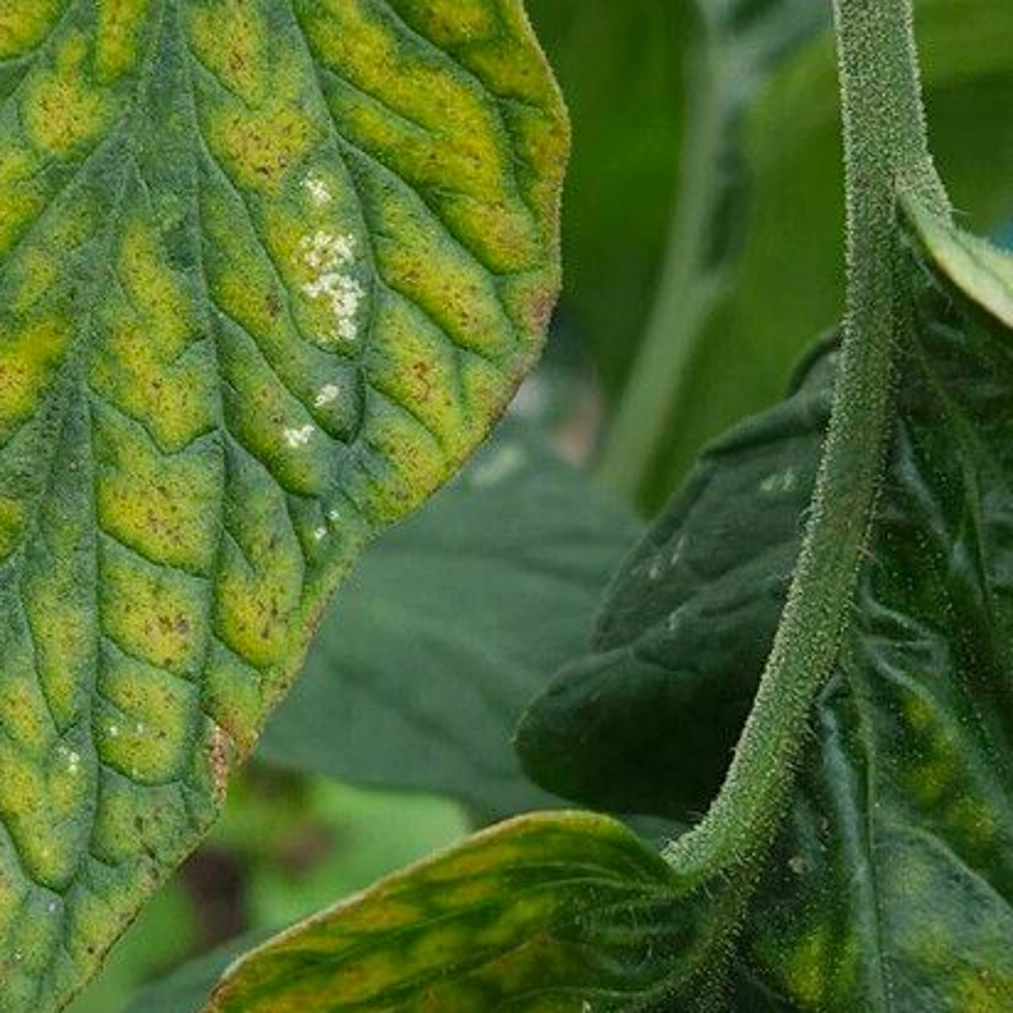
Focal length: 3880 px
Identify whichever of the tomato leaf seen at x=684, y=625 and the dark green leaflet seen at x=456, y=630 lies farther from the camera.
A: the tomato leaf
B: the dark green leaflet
B

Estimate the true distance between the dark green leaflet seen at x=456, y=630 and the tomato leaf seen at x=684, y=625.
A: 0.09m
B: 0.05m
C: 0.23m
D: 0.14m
A

